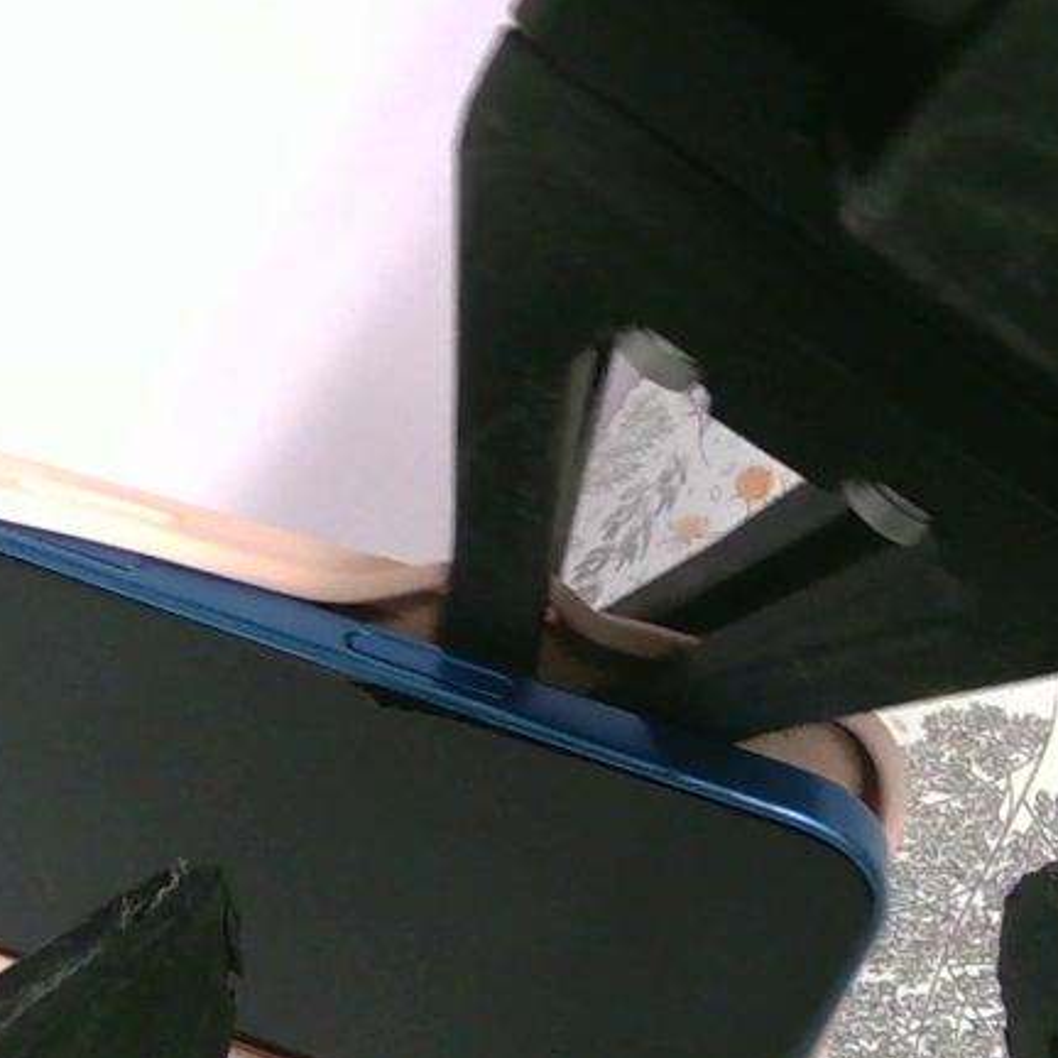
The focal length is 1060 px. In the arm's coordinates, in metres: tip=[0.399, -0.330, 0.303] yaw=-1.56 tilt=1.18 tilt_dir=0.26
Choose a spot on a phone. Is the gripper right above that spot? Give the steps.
Phone: pixel (165, 740)
Going straight down, the gripper lands at: (742, 994)
Offset right in the picture ≈ -0.046 m
Offset up in the picture ≈ 0.022 m
Picture right, in the arm's axes = (cos(yaw), sin(yaw)) = (cos(-1.56), sin(-1.56)) = (0.011, -1.000)
Picture up, in the arm's axes = (-sin(yaw), cos(yaw)) = (1.000, 0.011)
Move = offset right * picture right + offset up * picture up = -0.046 * (0.011, -1.000) + 0.022 * (1.000, 0.011) = (0.021, 0.046) m
Target = tip + move = (0.399, -0.330) + (0.021, 0.046) = (0.420, -0.284) m
Length of the move = sqrt(0.021^2 + 0.046^2) = 0.051 m
Lined up (within 0.02 m)? 0.051 >= 0.02, so no
